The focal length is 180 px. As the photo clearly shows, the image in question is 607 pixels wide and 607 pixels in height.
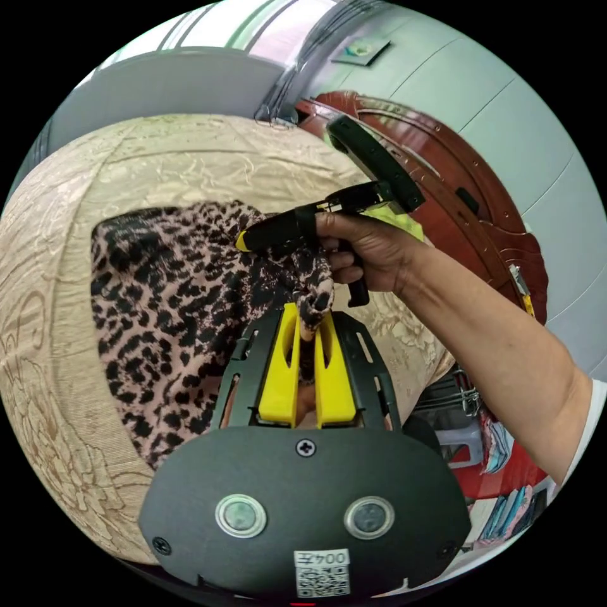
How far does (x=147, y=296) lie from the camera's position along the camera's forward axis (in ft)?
0.561

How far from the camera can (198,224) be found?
0.243 m

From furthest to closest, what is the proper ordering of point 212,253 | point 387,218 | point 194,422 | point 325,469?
point 387,218 > point 212,253 > point 194,422 > point 325,469

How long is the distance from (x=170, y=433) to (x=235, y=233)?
0.280 m

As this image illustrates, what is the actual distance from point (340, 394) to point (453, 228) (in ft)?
3.160

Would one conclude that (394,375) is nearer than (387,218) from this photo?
Yes

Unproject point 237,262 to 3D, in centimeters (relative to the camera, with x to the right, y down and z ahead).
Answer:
(-10.1, -6.8, 24.1)

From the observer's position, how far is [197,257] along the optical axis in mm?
222

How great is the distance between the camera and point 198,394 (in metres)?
0.155

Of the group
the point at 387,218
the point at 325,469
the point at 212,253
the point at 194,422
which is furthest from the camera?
the point at 387,218

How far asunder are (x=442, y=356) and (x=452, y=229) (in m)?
0.612

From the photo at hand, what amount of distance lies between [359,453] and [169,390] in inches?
7.46

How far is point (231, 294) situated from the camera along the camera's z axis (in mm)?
217

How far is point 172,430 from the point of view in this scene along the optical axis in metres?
0.120

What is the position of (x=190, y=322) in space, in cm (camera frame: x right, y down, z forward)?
(-13.9, 1.6, 18.6)

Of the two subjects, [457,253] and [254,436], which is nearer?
[254,436]

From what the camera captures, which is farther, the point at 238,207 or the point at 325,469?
the point at 238,207

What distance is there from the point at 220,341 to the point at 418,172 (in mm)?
1111

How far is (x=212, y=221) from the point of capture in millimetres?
254

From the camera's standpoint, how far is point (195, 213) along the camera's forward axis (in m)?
0.248

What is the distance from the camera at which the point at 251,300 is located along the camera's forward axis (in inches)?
8.90

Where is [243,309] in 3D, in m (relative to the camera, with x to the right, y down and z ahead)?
(-0.081, 0.000, 0.220)

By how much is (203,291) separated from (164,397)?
136mm
